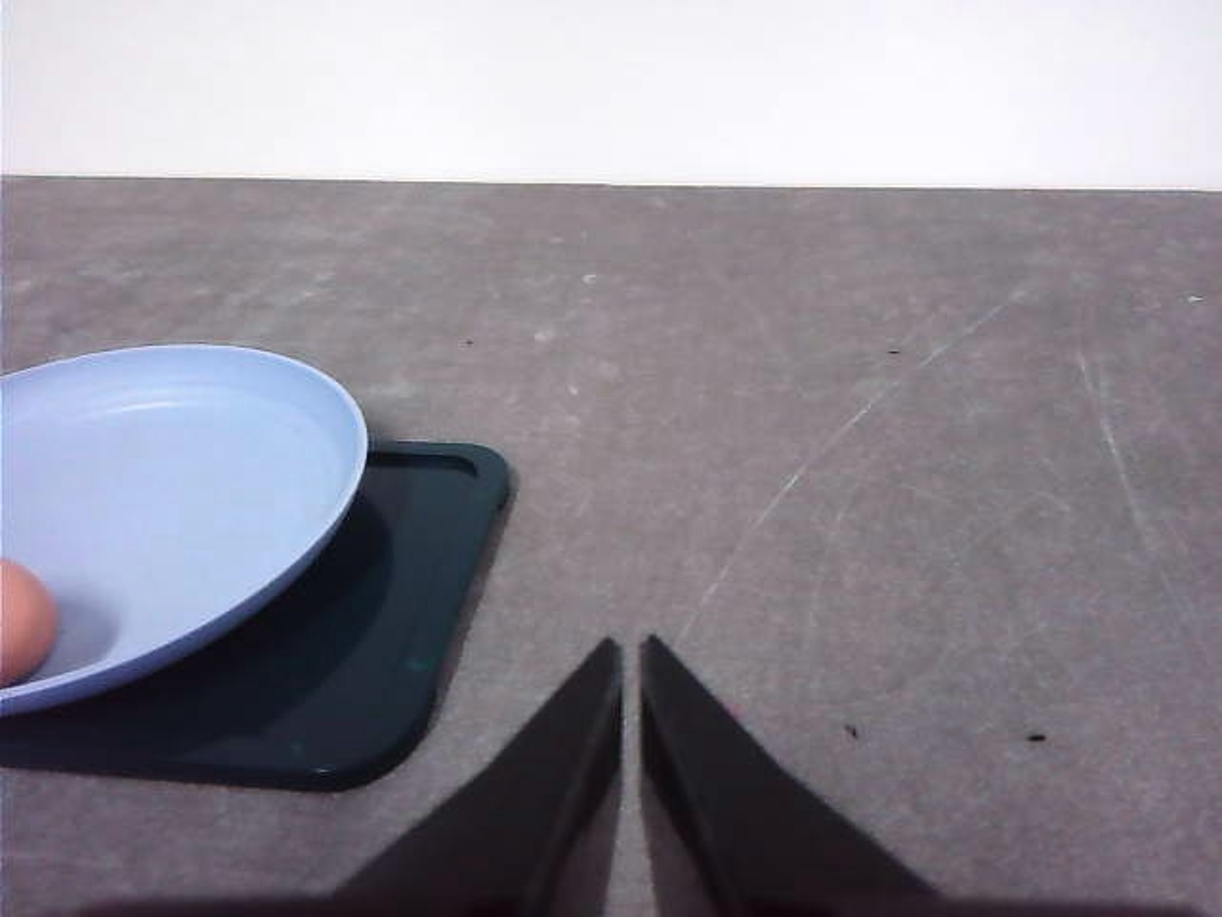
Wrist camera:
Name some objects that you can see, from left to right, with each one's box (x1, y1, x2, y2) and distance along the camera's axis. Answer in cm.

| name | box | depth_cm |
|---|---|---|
| black plastic tray | [0, 443, 510, 791] | 26.4 |
| orange round object | [0, 560, 57, 686] | 25.2 |
| light blue plate | [0, 346, 367, 716] | 33.7 |

